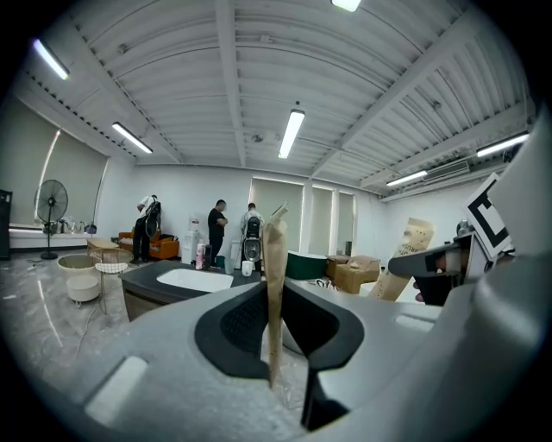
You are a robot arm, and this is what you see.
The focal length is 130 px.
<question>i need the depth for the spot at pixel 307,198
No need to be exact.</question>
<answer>388 cm</answer>
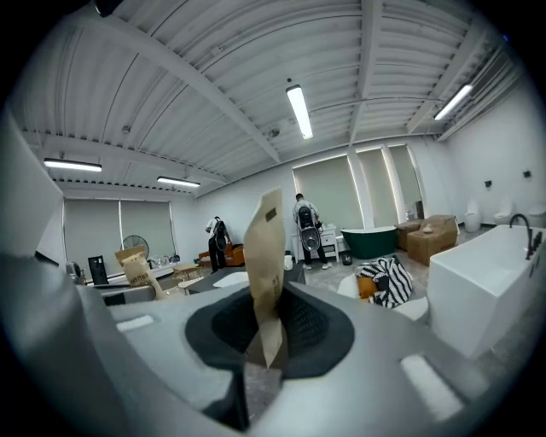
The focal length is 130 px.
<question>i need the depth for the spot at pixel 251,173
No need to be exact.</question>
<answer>385 cm</answer>
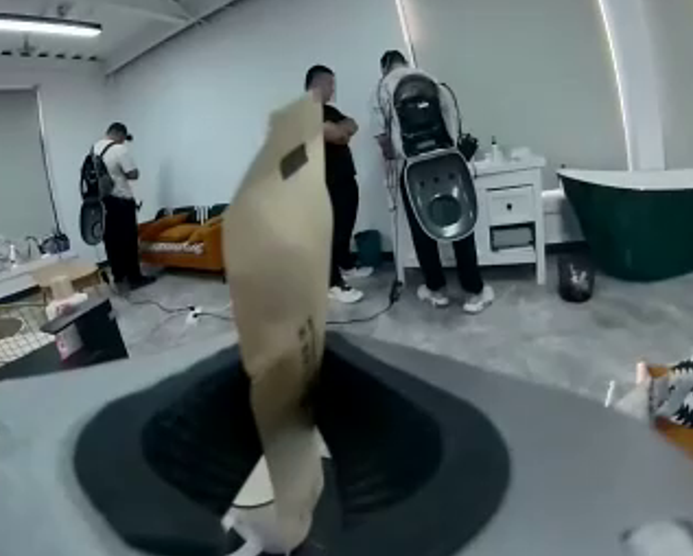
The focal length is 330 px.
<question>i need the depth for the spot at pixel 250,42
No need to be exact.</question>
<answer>264 cm</answer>
